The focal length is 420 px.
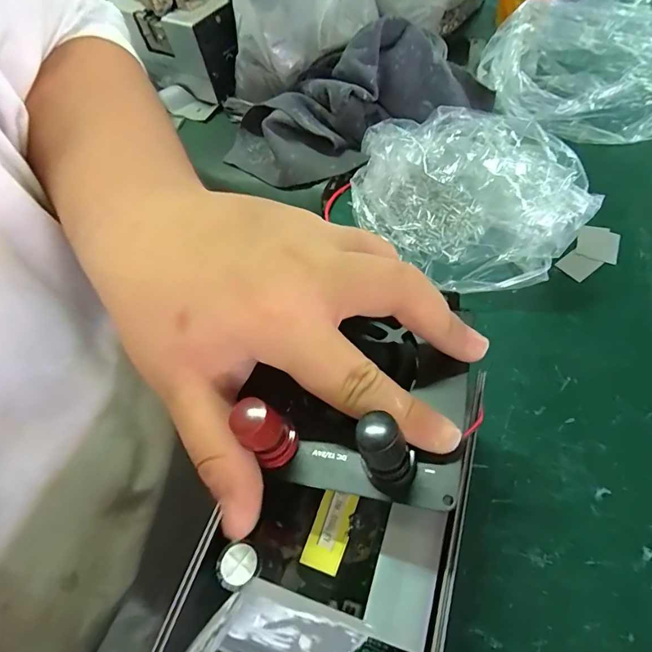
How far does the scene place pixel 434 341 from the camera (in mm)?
164

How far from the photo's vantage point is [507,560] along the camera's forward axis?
213 mm

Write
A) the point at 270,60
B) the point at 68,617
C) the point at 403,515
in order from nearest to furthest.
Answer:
the point at 403,515 → the point at 68,617 → the point at 270,60

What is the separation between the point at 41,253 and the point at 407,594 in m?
0.213

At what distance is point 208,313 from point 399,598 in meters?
0.127

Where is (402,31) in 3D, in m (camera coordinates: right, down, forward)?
(0.067, -0.256, 0.350)

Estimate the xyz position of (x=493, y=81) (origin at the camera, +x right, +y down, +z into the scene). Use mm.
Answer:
(155, -226, 367)

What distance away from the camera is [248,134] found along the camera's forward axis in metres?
0.393

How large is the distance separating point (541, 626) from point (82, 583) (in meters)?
0.220

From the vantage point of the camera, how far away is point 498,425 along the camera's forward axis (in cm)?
24.5

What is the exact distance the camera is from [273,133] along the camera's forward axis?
35.9 centimetres

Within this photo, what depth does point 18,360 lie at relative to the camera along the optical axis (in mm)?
195

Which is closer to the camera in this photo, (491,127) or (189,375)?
(189,375)

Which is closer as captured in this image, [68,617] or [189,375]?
[189,375]

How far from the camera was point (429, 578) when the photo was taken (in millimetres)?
162

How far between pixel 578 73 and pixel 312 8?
10.38 inches

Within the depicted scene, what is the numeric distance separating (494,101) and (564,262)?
177 mm

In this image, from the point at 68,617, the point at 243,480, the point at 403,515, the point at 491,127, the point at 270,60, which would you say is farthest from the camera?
the point at 270,60

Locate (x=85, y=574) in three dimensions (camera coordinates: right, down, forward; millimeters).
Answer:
(-116, 121, 224)

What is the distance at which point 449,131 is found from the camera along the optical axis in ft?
1.071

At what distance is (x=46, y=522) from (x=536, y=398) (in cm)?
26.5

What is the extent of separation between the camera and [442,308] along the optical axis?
0.157m

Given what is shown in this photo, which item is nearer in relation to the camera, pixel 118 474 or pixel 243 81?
pixel 118 474
